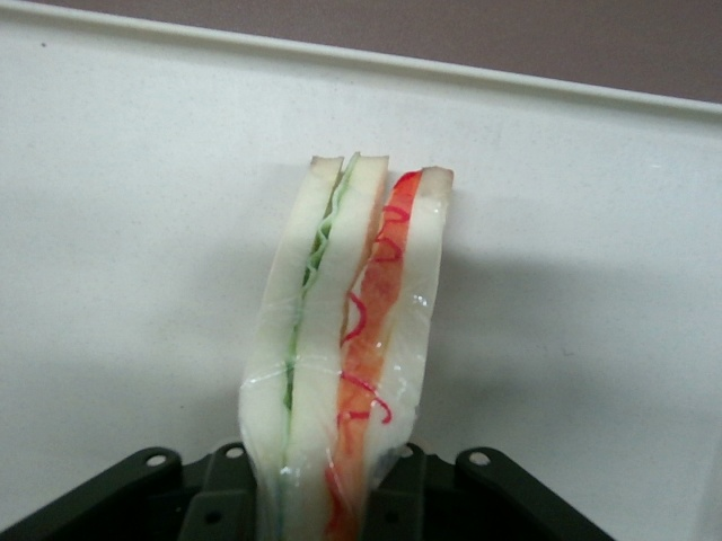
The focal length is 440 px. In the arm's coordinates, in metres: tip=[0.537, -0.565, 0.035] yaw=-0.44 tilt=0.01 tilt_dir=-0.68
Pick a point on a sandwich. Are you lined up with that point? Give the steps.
Sandwich: pixel (351, 339)
Where the gripper would land: (331, 416)
Gap right in the picture ~ 0.009 m
Gap up in the picture ~ 0.043 m
Picture right, in the arm's axes = (cos(yaw), sin(yaw)) = (cos(-0.44), sin(-0.44)) = (0.905, -0.426)
Picture up, in the arm's axes = (-sin(yaw), cos(yaw)) = (0.426, 0.905)
Move = gap right * picture right + gap up * picture up = 0.009 * (0.905, -0.426) + 0.043 * (0.426, 0.905) = (0.026, 0.035) m
Target = tip + move = (0.537, -0.565) + (0.026, 0.035) = (0.563, -0.530) m
Distance to move = sqrt(0.026**2 + 0.035**2) = 0.044 m
Lined up (within 0.02 m)? 0.044 >= 0.02, so no
